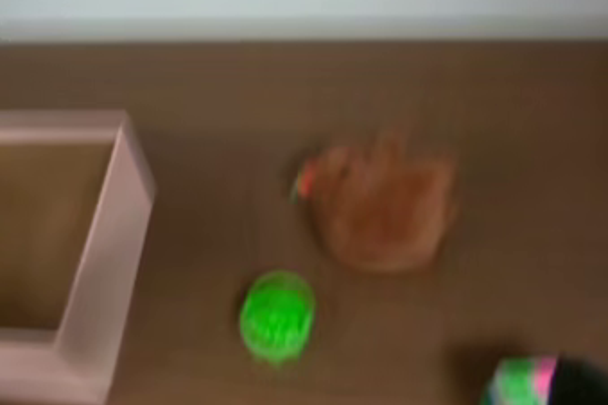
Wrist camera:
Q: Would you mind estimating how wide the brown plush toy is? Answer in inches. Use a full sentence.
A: Side to side, the width of the brown plush toy is about 4.3 in.
